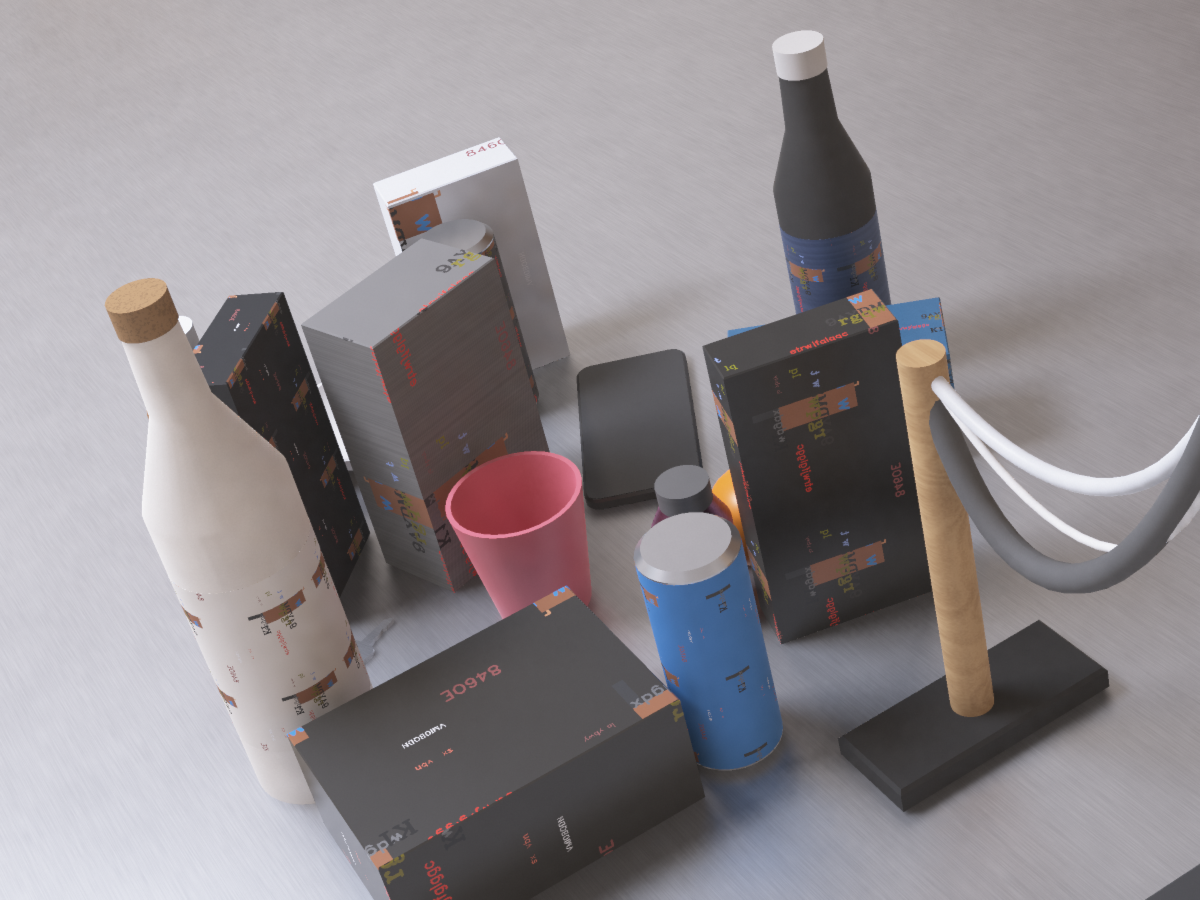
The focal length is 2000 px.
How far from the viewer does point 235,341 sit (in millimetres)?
1121

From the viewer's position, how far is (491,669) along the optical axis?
1.02 metres

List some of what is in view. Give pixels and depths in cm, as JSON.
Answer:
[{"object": "can", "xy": [710, 638], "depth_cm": 96.8}]

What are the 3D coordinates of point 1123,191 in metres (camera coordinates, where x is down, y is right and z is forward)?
(-0.181, 0.366, 1.396)

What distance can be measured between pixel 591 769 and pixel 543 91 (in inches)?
35.48

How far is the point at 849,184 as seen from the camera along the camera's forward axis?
1.19 metres

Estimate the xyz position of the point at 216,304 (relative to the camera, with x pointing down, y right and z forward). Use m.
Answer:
(-0.113, -0.297, 1.550)

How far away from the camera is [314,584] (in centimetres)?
101.5

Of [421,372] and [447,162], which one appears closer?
[421,372]

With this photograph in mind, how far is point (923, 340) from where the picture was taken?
89.3 centimetres

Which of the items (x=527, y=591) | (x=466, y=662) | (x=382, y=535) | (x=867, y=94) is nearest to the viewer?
(x=466, y=662)

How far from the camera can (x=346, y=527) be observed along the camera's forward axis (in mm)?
1226

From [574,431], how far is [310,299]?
0.32 metres

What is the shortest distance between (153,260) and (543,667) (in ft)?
2.47

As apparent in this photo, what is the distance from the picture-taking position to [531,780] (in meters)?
0.95

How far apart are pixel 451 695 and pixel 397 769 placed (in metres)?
0.05

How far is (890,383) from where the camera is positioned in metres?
1.02

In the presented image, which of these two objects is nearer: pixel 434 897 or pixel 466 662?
pixel 434 897
